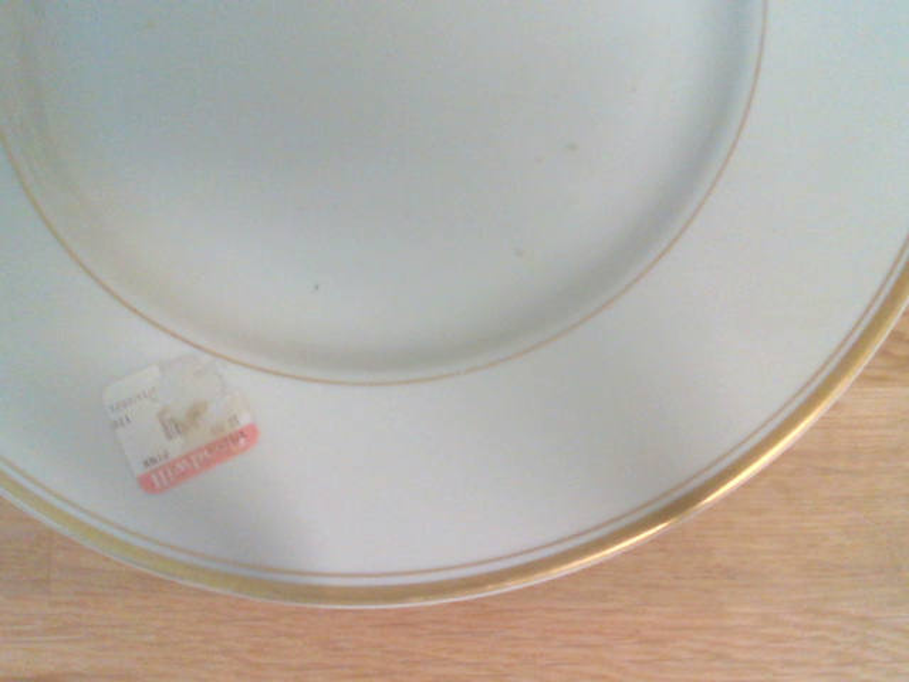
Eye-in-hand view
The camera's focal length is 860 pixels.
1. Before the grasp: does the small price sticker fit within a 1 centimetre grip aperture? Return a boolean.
False
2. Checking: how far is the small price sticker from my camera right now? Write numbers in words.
Eighteen centimetres.
